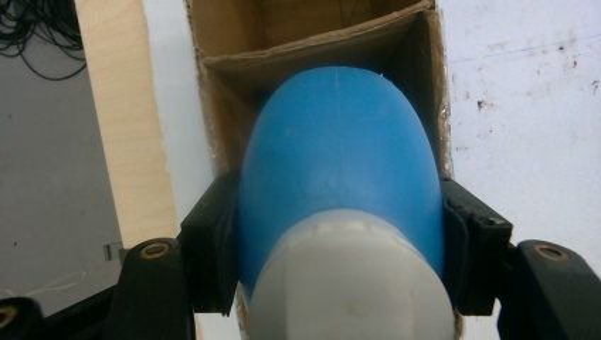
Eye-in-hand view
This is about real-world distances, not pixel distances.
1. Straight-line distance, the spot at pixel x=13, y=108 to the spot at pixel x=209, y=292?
approx 150.6 cm
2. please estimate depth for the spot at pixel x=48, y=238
About 115.0 cm.
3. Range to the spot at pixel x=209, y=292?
Its depth is about 7.4 cm.
